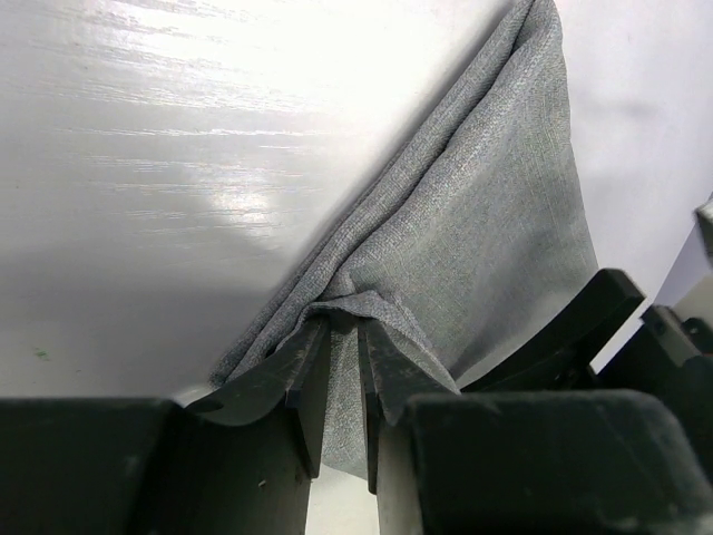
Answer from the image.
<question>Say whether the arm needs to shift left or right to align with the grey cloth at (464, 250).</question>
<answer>Right</answer>
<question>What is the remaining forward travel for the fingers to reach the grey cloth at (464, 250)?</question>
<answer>45 mm</answer>
